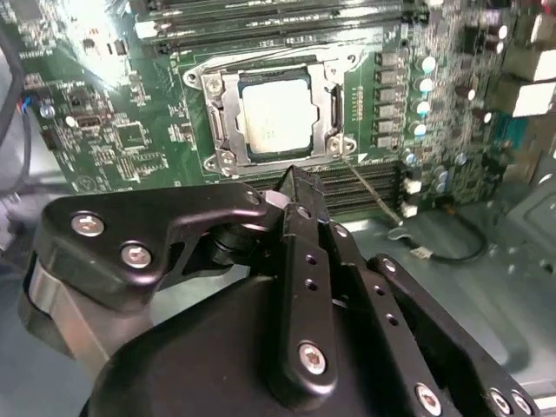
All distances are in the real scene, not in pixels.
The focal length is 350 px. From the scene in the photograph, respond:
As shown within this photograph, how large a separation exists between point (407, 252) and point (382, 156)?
69 mm

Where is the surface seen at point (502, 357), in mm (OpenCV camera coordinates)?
(112, 75, 169)

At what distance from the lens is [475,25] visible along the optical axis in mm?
200

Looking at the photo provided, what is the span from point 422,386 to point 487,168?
23.1 cm

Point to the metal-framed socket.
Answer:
(224, 122)

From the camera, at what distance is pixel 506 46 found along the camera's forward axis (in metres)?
0.207

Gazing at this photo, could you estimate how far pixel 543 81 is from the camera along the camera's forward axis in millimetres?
193

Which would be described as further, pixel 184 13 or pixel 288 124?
pixel 288 124

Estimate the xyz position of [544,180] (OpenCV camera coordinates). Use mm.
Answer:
(172, -17, 218)

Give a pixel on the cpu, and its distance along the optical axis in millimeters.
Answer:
[276,117], 211 millimeters

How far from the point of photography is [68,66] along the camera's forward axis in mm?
191

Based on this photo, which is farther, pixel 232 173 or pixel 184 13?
pixel 232 173

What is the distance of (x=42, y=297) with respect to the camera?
0.073 metres

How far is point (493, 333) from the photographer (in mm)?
182

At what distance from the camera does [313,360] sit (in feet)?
0.211

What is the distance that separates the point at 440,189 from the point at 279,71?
5.73 inches

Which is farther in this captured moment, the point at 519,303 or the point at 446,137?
the point at 446,137

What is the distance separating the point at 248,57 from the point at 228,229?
0.418ft

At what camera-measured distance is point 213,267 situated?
4.33 inches
